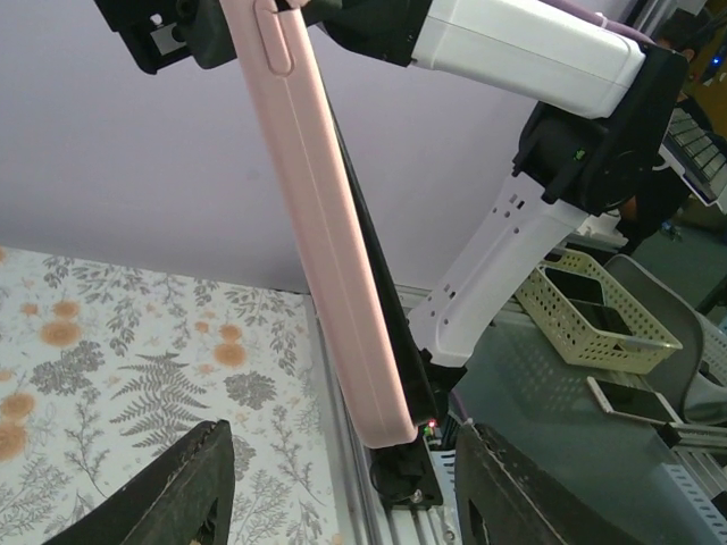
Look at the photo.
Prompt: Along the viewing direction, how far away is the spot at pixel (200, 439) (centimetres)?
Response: 8.1 cm.

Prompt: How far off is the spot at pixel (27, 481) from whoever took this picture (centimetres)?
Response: 40.8 cm.

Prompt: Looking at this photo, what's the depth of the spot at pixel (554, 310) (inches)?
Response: 34.6 in.

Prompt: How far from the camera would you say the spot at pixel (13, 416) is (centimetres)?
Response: 44.9 cm.

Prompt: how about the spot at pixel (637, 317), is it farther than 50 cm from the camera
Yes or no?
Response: Yes.

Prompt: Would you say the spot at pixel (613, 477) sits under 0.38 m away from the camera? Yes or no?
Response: No.

